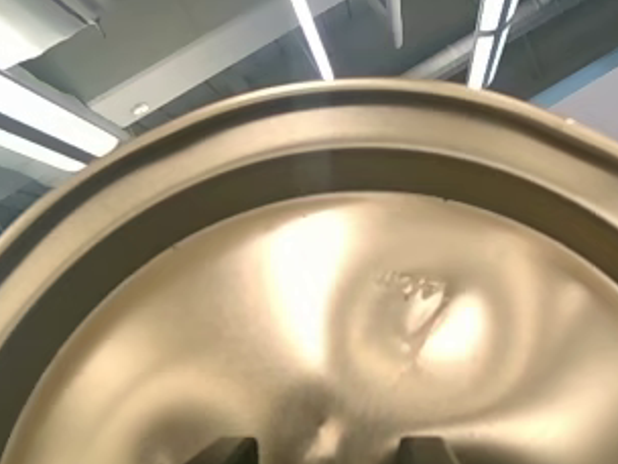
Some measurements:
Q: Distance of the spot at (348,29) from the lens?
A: approximately 170.5 inches
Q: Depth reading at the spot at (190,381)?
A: approximately 5.7 inches
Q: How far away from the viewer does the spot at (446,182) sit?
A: approximately 5.5 inches
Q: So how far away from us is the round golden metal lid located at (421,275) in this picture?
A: approximately 5.5 inches
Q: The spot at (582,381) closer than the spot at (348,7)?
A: yes
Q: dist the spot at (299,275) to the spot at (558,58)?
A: approximately 181.0 inches
